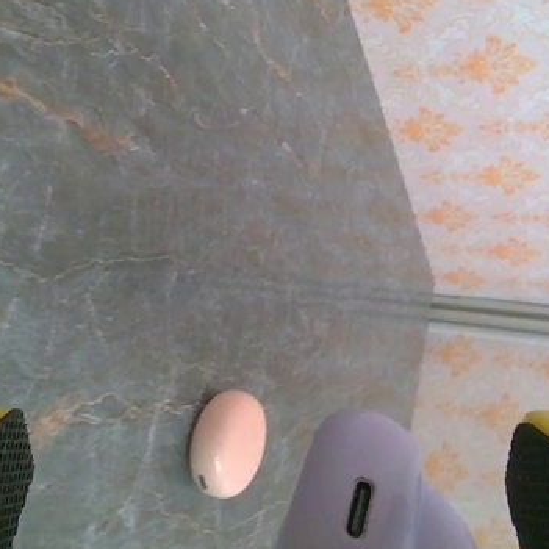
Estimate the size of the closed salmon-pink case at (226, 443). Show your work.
Actual span ~ 4.9 cm
Edge pixels: (212, 496), (242, 391)
Apparent span = sqrt((242 - 212)**2 + (496 - 391)**2) = 109 px
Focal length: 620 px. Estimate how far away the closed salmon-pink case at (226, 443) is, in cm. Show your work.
Depth = focal length * actual span / apparent span = 620 * 4.9 / 109 = 27.9 cm
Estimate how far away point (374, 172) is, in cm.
52.9
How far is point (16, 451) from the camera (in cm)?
8.9
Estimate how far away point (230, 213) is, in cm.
31.1
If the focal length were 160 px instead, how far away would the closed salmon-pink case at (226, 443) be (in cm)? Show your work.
Depth = focal length * actual span / apparent span = 160 * 4.9 / 109 = 7.2 cm
